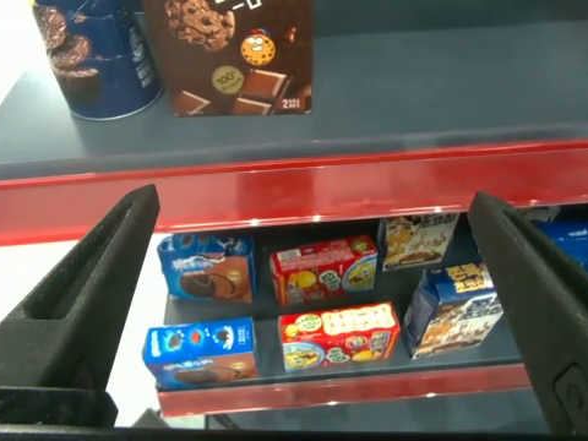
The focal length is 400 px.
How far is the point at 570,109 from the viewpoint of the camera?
10.08 inches

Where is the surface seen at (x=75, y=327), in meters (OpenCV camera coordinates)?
(-0.043, 0.021, 0.077)

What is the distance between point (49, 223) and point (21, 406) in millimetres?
208

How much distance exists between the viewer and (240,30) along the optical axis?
218mm

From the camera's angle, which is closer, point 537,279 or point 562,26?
point 537,279

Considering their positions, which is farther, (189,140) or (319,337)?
(319,337)

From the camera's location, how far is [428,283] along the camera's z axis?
0.454 m

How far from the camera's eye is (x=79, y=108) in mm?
253

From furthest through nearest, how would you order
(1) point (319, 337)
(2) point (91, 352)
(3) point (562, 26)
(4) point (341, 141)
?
(1) point (319, 337)
(3) point (562, 26)
(4) point (341, 141)
(2) point (91, 352)

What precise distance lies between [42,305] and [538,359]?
110 mm

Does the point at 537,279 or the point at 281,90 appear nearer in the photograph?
the point at 537,279

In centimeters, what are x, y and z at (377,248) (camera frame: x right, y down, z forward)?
(12.2, 4.0, 58.8)

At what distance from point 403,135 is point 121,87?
0.176 meters

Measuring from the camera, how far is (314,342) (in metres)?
0.481

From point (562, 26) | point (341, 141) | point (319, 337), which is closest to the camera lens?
point (341, 141)

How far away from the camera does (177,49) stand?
22.5cm

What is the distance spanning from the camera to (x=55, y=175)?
0.232 m

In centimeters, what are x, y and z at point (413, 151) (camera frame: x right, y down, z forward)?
(7.1, -4.1, 24.0)

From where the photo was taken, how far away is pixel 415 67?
0.290 meters

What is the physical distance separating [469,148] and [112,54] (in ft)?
0.717

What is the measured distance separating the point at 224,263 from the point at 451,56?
0.370 m

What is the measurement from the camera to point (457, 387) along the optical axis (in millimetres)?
548

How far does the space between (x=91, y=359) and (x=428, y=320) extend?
0.442 metres
